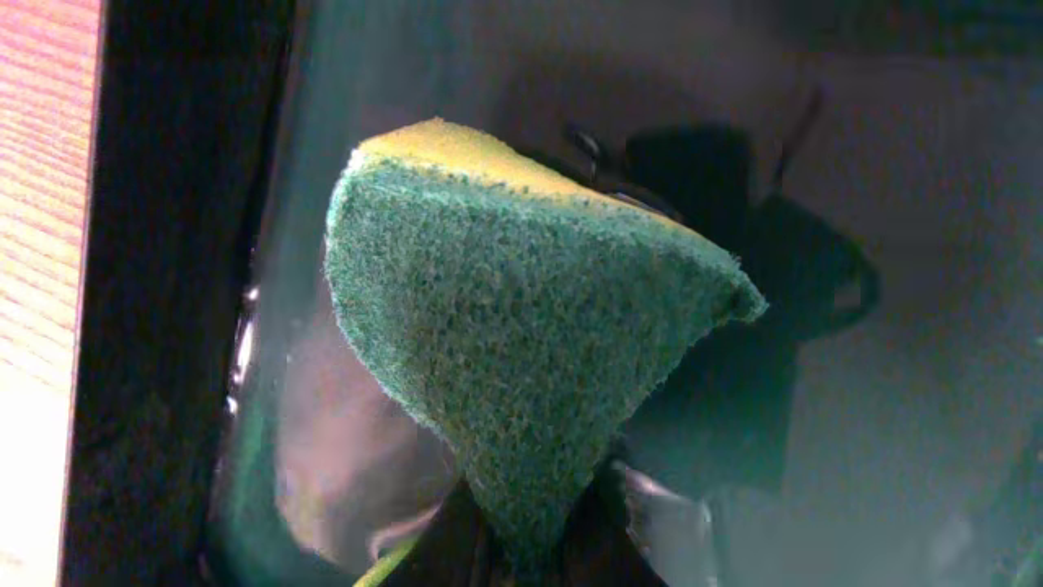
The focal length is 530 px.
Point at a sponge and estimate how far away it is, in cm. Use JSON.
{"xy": [530, 295], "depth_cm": 6.9}
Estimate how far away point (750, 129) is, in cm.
9.8
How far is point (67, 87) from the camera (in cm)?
13.8
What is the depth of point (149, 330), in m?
0.10
